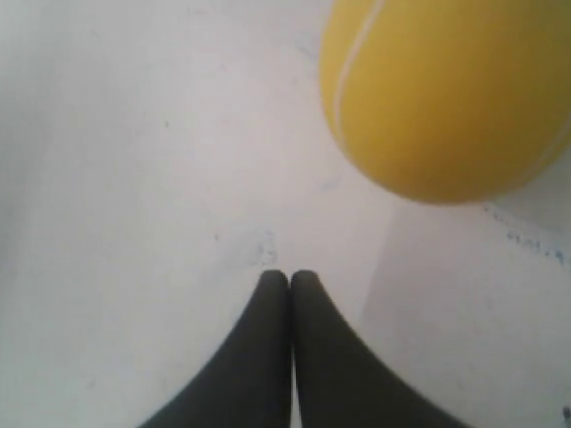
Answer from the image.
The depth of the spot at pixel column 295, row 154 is 6.8 inches.
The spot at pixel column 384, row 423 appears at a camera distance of 2.5 inches.
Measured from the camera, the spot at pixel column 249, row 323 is 3.5 inches away.
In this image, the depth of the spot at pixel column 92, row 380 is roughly 7.6 inches.
